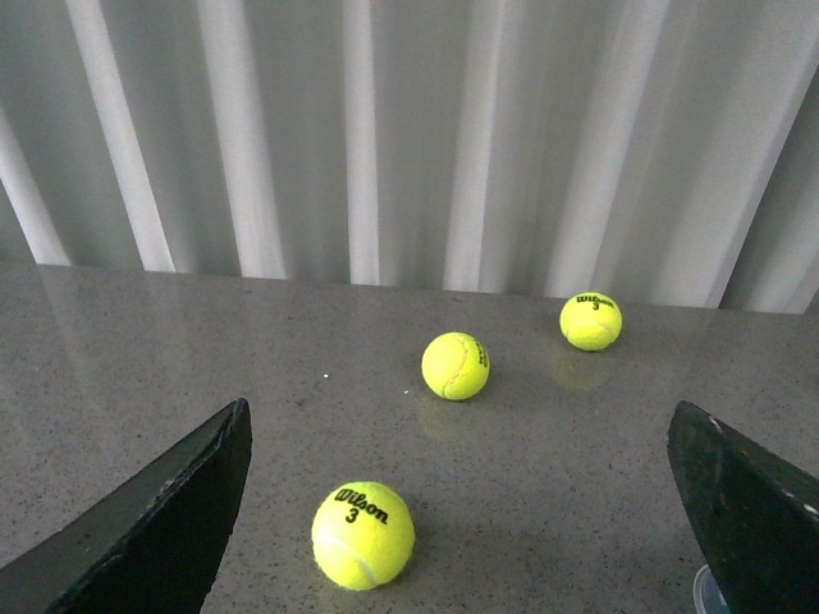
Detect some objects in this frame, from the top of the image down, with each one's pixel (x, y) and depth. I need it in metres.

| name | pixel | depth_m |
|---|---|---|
| yellow tennis ball | [589, 320] | 0.569 |
| yellow tennis ball | [454, 366] | 0.473 |
| yellow tennis ball | [362, 535] | 0.310 |

